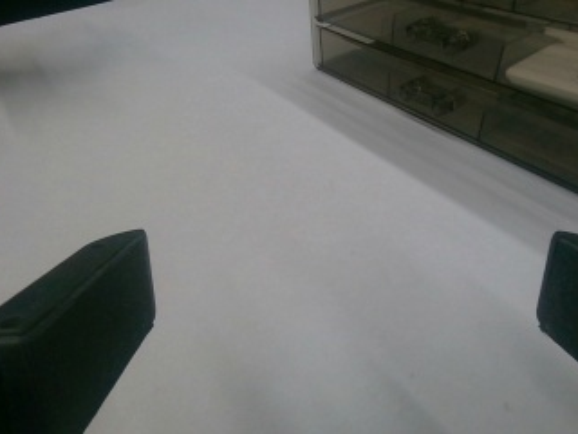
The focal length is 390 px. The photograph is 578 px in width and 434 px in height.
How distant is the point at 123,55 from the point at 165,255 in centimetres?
28.6

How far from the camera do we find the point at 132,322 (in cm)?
8.0

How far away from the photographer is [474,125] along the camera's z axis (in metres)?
0.211

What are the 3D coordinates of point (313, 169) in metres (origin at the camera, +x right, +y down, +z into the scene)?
(0.014, -0.027, 0.220)

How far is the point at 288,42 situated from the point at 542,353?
322mm

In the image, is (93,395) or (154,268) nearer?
(93,395)

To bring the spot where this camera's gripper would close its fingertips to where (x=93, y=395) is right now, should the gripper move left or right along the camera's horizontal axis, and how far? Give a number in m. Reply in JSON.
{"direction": "left", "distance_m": 0.046}

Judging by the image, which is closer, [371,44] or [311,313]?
[311,313]

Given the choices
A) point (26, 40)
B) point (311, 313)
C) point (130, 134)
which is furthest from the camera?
point (26, 40)

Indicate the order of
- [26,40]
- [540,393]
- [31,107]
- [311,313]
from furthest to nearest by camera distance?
[26,40] → [31,107] → [311,313] → [540,393]

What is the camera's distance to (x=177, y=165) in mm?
240

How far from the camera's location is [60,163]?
25.5 cm

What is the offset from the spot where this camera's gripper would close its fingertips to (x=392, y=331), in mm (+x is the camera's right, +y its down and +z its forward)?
(26, 34, 32)

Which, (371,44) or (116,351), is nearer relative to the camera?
(116,351)

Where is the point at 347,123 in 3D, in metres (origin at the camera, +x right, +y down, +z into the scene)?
(0.038, -0.059, 0.249)

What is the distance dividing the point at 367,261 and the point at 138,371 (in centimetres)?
10.0

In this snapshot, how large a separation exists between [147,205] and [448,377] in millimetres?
168

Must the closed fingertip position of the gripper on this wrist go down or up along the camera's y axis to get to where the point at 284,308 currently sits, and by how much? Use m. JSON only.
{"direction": "down", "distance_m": 0.028}

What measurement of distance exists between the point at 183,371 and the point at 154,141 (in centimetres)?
16.7

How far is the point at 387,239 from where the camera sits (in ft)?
0.577

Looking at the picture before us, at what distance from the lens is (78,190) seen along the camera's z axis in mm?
232

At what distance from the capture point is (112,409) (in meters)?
0.137

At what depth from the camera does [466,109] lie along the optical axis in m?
0.210

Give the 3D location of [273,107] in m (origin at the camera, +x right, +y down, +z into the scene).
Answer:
(-0.010, -0.077, 0.277)

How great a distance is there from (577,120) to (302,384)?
0.528 ft

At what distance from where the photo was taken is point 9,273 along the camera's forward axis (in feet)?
0.623

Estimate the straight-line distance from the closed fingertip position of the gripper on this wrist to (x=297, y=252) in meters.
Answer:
0.067
